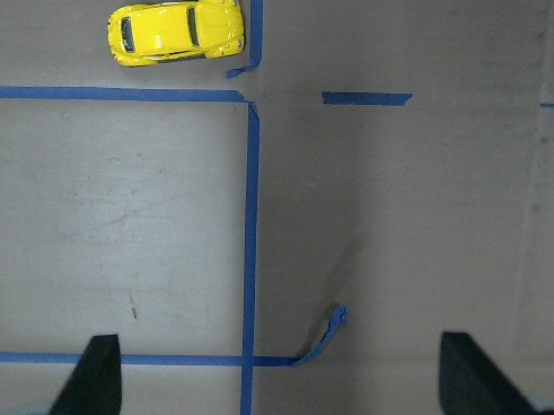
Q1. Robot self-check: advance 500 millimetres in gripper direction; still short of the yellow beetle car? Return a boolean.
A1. false

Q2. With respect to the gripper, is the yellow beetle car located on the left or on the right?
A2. left

